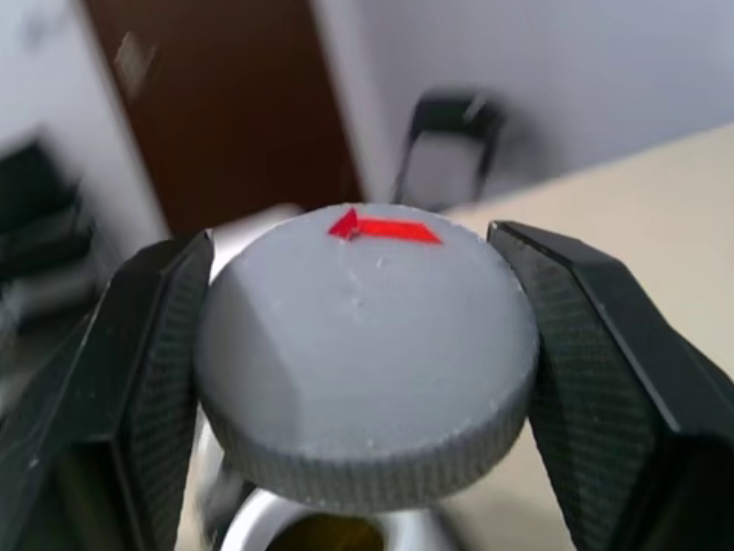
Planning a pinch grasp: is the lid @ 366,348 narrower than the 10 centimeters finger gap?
yes
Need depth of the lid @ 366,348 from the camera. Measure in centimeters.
8.0 centimeters
